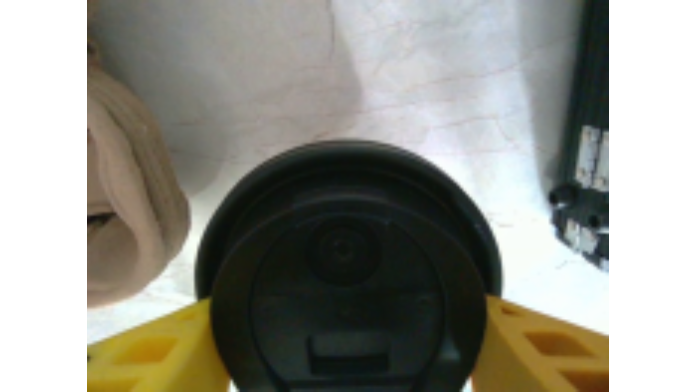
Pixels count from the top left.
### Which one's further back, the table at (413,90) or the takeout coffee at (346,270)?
The table is deeper.

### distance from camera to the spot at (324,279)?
7.7 cm.

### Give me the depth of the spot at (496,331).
Somewhere near 7.4 cm.

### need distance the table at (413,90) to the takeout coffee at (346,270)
It's about 14.1 cm.

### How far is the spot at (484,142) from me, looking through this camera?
It's roughly 20.0 cm from the lens.

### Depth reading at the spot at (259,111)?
The spot at (259,111) sits about 18.6 cm away.

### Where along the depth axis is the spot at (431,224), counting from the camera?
Roughly 7.2 cm.

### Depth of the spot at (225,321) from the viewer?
Maybe 7.8 cm.

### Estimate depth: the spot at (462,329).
Estimated at 7.8 cm.

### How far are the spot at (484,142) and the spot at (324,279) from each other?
Roughly 16.3 cm.

